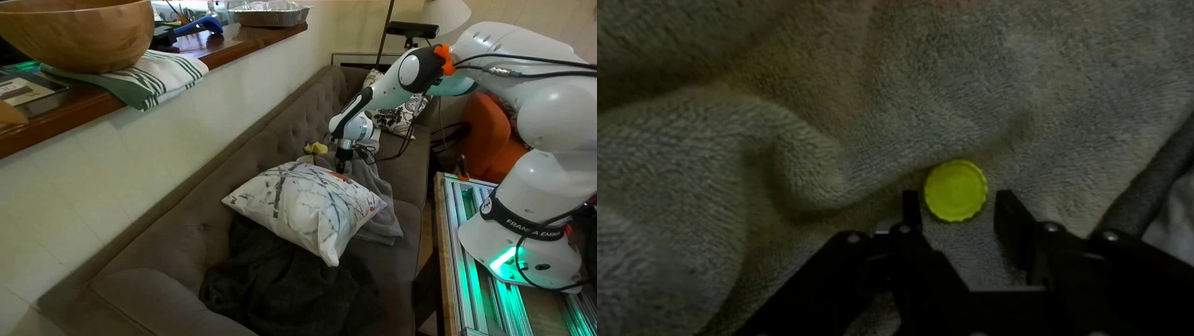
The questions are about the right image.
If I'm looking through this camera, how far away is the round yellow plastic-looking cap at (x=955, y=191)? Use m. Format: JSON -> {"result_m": 0.163}
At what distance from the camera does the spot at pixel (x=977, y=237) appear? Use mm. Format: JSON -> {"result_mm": 169}
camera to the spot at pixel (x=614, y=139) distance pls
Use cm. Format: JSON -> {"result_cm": 9.1}
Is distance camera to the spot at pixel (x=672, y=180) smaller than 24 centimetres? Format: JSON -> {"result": true}
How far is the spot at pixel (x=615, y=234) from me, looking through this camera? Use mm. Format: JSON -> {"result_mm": 87}
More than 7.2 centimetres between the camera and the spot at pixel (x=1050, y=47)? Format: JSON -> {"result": true}
